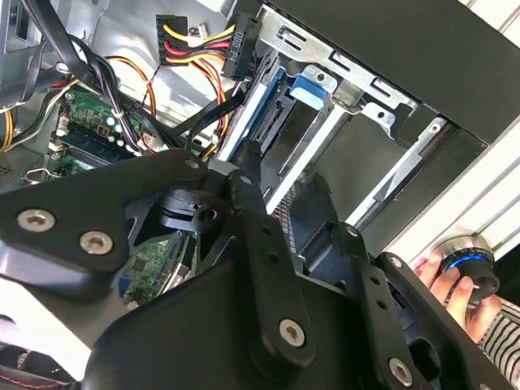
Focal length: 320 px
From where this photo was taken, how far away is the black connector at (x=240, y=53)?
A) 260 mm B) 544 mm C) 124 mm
C) 124 mm
